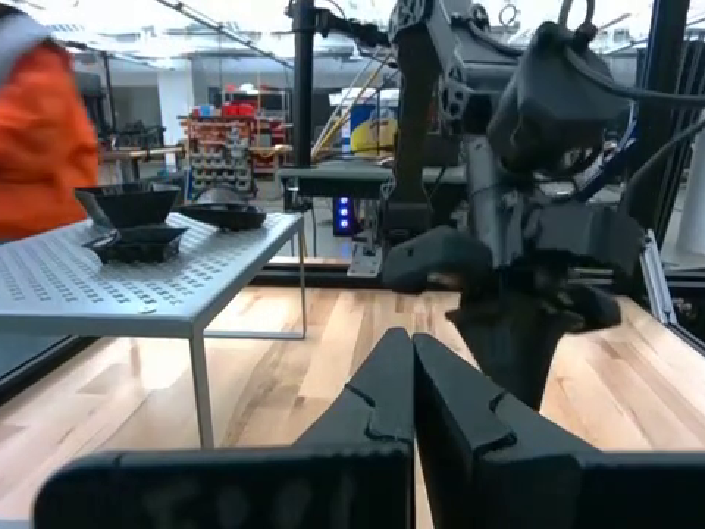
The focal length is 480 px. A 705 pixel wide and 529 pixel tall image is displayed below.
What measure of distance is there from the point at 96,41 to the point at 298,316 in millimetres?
4128

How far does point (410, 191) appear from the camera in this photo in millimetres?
702

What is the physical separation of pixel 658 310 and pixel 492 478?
2.611 ft

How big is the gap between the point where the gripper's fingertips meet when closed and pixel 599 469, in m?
0.073

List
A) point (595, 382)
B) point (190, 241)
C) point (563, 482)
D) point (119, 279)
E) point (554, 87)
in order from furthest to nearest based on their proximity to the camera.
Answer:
point (595, 382) > point (190, 241) > point (119, 279) > point (554, 87) > point (563, 482)

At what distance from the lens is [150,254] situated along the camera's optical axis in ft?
1.226

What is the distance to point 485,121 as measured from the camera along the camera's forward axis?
0.343 meters

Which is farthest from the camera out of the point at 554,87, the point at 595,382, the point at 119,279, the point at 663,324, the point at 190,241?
the point at 663,324

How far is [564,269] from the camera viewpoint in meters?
0.307

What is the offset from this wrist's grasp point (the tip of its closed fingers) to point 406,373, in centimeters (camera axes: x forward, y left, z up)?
(-2.7, 0.6, 0.1)

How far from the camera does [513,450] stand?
57 millimetres

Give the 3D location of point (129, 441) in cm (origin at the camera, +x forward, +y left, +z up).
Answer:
(42.0, 19.4, -15.5)

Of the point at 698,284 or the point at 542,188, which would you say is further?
the point at 698,284

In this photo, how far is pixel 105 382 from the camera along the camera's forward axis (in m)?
0.518

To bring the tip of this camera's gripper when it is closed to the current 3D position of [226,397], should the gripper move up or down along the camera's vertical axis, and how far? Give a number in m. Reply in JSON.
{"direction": "down", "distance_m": 0.117}

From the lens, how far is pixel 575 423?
1.474 feet

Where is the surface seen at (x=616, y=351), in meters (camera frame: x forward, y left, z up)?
(0.593, -0.339, -0.113)

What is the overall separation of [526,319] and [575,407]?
0.785 feet

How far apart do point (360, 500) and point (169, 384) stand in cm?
52.9

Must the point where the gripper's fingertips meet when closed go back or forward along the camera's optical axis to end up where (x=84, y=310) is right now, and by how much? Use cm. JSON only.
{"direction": "forward", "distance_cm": 16.3}

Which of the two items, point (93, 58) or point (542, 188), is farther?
point (93, 58)

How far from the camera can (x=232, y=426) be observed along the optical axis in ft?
1.461

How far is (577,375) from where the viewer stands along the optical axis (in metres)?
0.538

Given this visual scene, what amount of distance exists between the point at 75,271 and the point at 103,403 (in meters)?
0.202

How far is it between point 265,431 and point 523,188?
30.5cm

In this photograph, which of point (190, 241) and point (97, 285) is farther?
point (190, 241)

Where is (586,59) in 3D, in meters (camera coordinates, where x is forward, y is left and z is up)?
(0.282, -0.142, 0.124)
